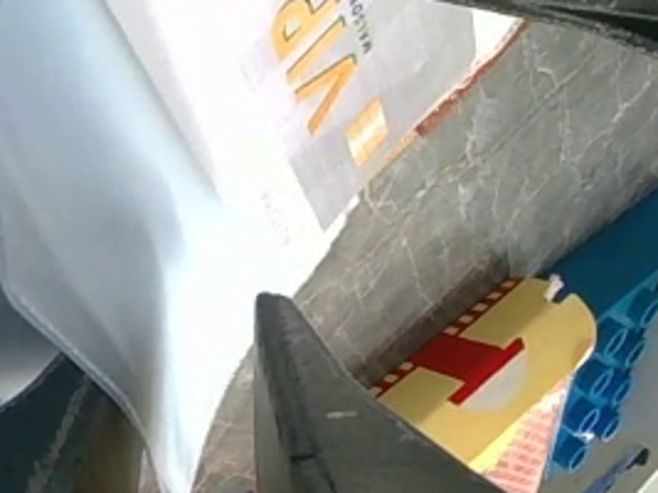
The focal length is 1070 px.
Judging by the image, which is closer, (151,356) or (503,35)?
(151,356)

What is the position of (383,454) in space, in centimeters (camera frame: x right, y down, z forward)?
(0.4, 1.7, 9.0)

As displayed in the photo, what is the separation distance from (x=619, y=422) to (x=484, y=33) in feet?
0.59

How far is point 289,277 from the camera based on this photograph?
173 mm

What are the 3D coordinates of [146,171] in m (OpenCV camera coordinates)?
(-0.023, -0.010, 0.134)

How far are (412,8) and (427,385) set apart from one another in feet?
0.34

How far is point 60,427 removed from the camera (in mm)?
94

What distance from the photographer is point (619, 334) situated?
28.5 centimetres

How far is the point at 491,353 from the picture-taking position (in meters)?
0.24

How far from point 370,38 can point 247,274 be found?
40 mm

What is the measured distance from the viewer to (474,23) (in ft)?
0.58

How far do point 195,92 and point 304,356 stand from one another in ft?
0.13

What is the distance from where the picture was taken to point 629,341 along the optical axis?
0.30 meters

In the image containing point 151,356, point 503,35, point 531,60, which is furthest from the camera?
point 531,60

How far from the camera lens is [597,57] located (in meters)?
0.24

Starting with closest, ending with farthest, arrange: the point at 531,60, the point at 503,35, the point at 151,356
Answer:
the point at 151,356
the point at 503,35
the point at 531,60

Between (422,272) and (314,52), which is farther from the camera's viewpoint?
(422,272)

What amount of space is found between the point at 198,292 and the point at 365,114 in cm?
3.9

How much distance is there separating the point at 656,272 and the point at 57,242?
201 millimetres

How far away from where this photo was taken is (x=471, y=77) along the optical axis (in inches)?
7.92

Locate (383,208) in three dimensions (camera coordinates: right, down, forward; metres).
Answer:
(0.010, -0.008, 0.207)

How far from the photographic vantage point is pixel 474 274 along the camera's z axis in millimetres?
256
